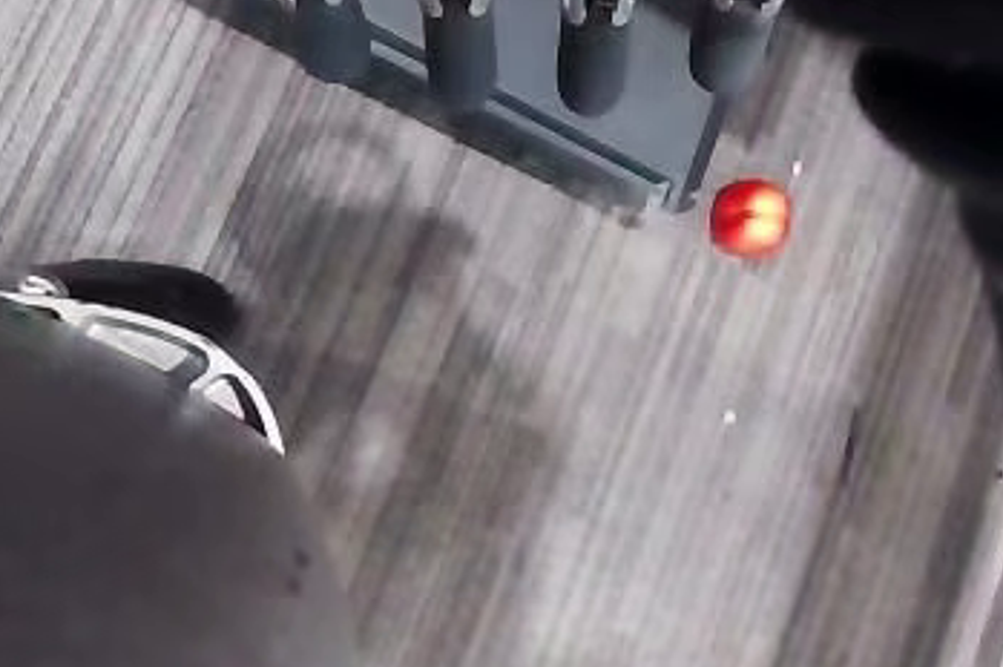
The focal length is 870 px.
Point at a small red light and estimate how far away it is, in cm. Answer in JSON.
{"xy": [754, 217], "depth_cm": 66.3}
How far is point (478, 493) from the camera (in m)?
0.639
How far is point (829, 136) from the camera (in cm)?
74.6
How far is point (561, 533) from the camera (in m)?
0.660
